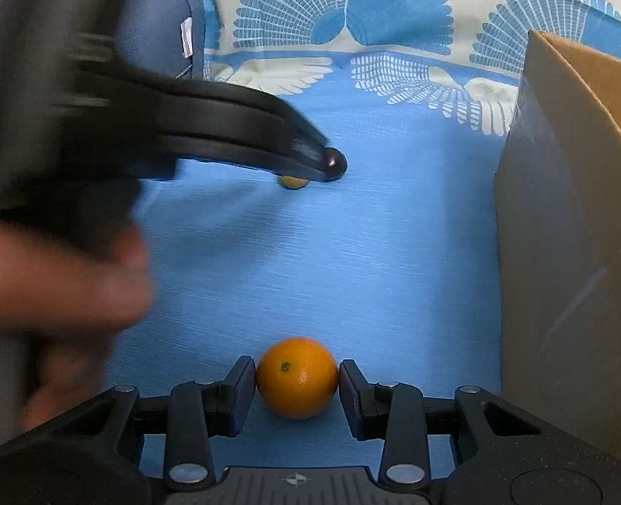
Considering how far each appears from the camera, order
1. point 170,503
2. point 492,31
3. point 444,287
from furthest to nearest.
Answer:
1. point 492,31
2. point 444,287
3. point 170,503

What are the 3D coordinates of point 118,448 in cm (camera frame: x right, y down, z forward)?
(-3.8, 3.8, 5.7)

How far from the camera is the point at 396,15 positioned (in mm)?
373

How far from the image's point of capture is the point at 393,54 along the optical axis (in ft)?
1.35

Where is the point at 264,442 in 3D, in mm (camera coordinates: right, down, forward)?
(-23, 95, 167)

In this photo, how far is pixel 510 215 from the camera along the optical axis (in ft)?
0.72

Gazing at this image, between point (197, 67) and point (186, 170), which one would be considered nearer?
point (186, 170)

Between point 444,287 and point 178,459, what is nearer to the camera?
point 178,459

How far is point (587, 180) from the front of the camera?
0.12m

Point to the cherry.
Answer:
(334, 162)

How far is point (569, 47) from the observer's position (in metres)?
0.18

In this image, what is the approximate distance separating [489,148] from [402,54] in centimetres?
19.1

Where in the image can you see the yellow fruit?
(293, 182)

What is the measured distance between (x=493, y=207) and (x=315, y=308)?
0.16 metres

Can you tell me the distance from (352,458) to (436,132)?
0.29m

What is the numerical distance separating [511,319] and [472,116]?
0.23 meters

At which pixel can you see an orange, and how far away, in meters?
(297,377), 0.126 meters

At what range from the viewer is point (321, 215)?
0.26 metres

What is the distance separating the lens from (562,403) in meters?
0.11

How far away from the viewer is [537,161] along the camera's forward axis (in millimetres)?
179
